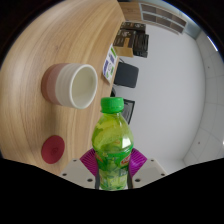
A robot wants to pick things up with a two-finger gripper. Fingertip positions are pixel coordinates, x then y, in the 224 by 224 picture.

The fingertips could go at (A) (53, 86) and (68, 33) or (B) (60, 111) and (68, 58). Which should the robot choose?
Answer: B

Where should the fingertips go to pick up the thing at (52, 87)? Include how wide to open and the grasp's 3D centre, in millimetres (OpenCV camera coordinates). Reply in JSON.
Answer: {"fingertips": [[68, 111], [78, 60]], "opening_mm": 90, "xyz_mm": [-68, -44, 132]}

